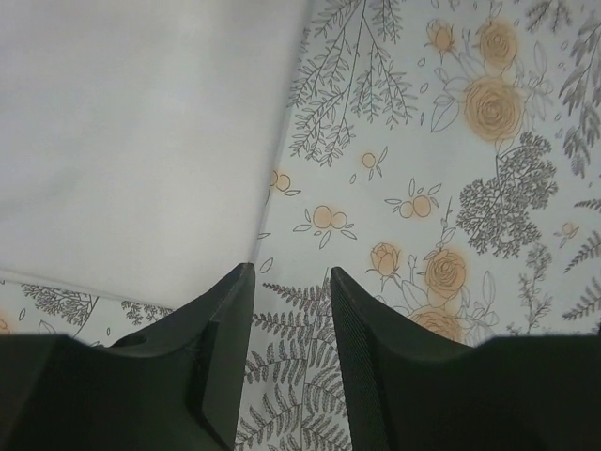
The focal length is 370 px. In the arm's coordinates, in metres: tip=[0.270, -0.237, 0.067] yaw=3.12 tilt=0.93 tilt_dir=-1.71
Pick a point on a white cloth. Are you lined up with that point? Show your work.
White cloth: pixel (143, 108)
Going straight down, the gripper lands at: (274, 265)
Gap right in the picture ≈ -0.071 m
Gap up in the picture ≈ 0.082 m
Picture right, in the arm's axes = (cos(yaw), sin(yaw)) = (cos(3.12), sin(3.12)) = (-1.000, 0.022)
Picture up, in the arm's axes = (-sin(yaw), cos(yaw)) = (-0.022, -1.000)
Move = gap right · picture right + gap up · picture up = -0.071 · (-1.000, 0.022) + 0.082 · (-0.022, -1.000) = (0.069, -0.084) m
New position = tip + move = (0.270, -0.237) + (0.069, -0.084) = (0.339, -0.321) m
Length of the move = √(0.069² + (-0.084)²) = 0.109 m
Lined up (within 0.02 m)? 0.109 ≥ 0.02, so no
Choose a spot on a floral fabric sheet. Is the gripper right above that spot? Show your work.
Floral fabric sheet: pixel (437, 173)
Going straight down, the gripper lands at: (274, 265)
Gap right in the picture ≈ 0.096 m
Gap up in the picture ≈ 0.055 m
Picture right, in the arm's axes = (cos(yaw), sin(yaw)) = (cos(3.12), sin(3.12)) = (-1.000, 0.022)
Picture up, in the arm's axes = (-sin(yaw), cos(yaw)) = (-0.022, -1.000)
Move = gap right · picture right + gap up · picture up = 0.096 · (-1.000, 0.022) + 0.055 · (-0.022, -1.000) = (-0.097, -0.053) m
New position = tip + move = (0.270, -0.237) + (-0.097, -0.053) = (0.173, -0.290) m
Length of the move = √((-0.097)² + (-0.053)²) = 0.111 m
Lined up (within 0.02 m)? 0.111 ≥ 0.02, so no
